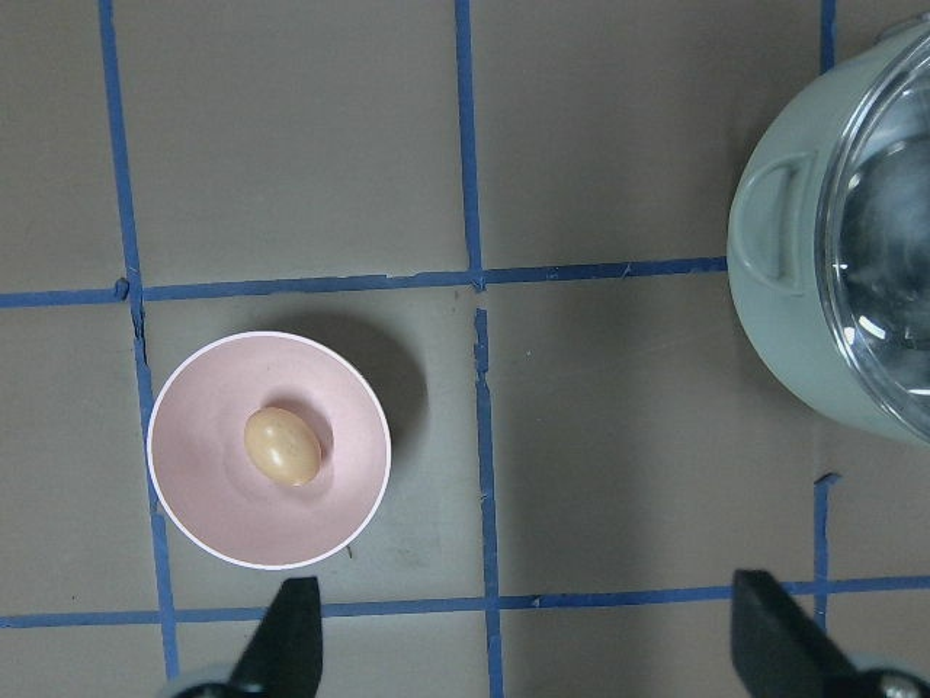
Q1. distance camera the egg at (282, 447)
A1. 17.6 inches

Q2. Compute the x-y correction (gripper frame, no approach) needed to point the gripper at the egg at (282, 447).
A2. Left by 5.4 inches; down by 1.5 inches

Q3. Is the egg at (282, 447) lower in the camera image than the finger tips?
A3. No

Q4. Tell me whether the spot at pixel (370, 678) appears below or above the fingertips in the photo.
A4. Below

